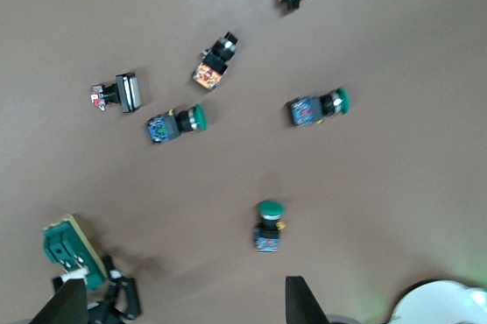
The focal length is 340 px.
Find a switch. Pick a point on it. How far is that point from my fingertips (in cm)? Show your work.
Where the fingertips would meet: pixel (186, 283), depth ~ 16.4 cm
Switch: pixel (71, 250), depth ~ 49.9 cm
Ahead = object depth - fingertip depth = 49.9 - 16.4 = 33.5 cm
Right of the fingertips ~ -19.2 cm
Down from the fingertips ~ 7.5 cm
Distance = sqrt(ahead**2 + right**2 + down**2) = sqrt(33.5**2 + (-19.2)**2 + 7.5**2) = 39.3 cm
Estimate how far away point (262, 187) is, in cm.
53.0
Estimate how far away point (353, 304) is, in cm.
60.8
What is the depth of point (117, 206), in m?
0.528
